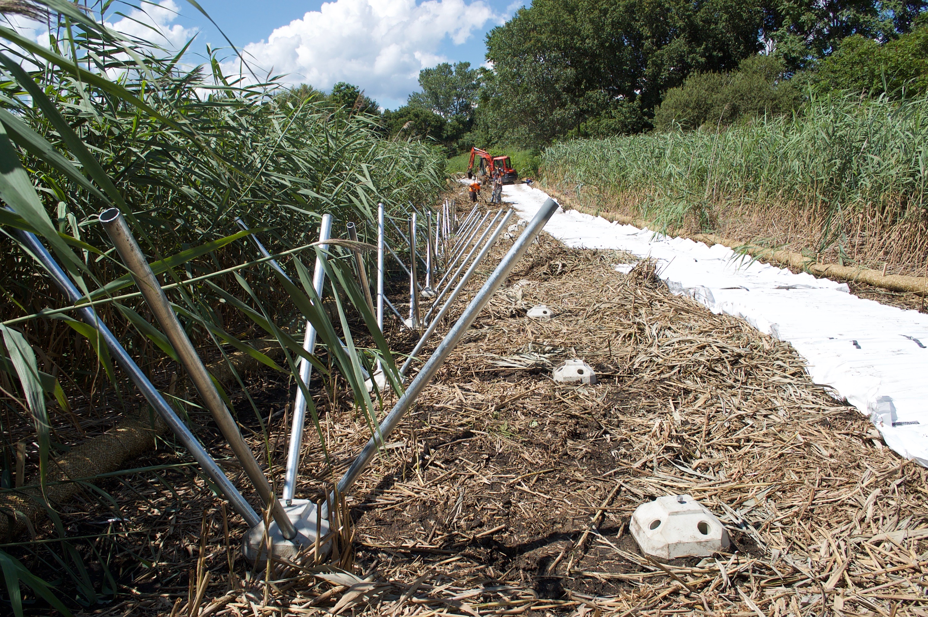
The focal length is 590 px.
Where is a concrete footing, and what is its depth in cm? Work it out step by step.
Location: (281, 543)
Opposite edges: (243, 552), (325, 518)
Size in pixels = √((325 − 243)² + (552 − 518)²) = 89 px
True size ≈ 26.6 cm
Depth = focal length × true size ÷ size in pixels = 590 × 26.6 ÷ 89 = 176.3 cm
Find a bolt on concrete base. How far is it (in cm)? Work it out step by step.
Location: (677, 528)
Opposite edges: (630, 521), (727, 536)
Size in pixels = √((727 − 630)² + (536 − 521)²) = 98 px
True size ≈ 34.1 cm
Depth = focal length × true size ÷ size in pixels = 590 × 34.1 ÷ 98 = 205.3 cm
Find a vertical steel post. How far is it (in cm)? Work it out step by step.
Location: (449, 344)
Opposite edges: (341, 492), (552, 200)
Size in pixels = √((552 − 341)² + (492 − 200)²) = 360 px
True size ≈ 111.6 cm
Depth = focal length × true size ÷ size in pixels = 590 × 111.6 ÷ 360 = 182.9 cm
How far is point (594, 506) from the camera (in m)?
2.249
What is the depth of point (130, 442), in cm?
239.6
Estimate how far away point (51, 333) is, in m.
2.314
